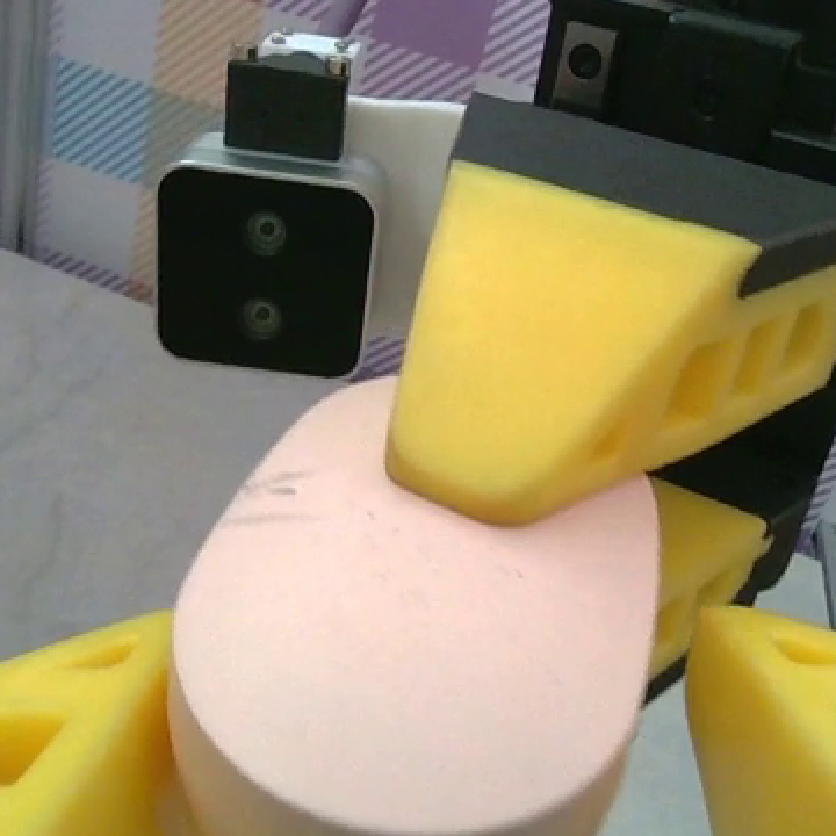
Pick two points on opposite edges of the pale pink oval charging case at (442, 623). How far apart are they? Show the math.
True size ≈ 4.0 cm
Edges: (175, 623), (651, 623)
Size in pixels = 651 − 175 = 476 px
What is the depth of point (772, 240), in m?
0.092
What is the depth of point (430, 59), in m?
0.680
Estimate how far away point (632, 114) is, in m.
0.151
